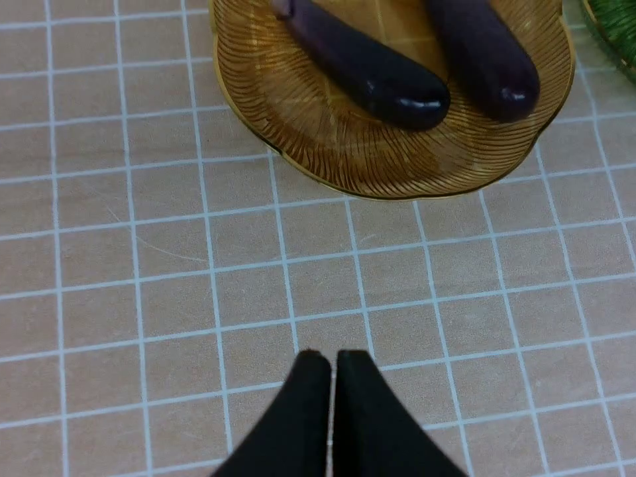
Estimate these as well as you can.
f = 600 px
[request] Looking at this photo, what's the depth of the amber plate near (358, 159)?
[reply] 41.5 centimeters.
[request] Calculate the distance from the amber plate near (358, 159) to the point at (141, 177).
[reply] 14.8 centimeters.
[request] Compute the depth of the point at (421, 203) in camera coordinates.
[reply] 41.2 centimeters.
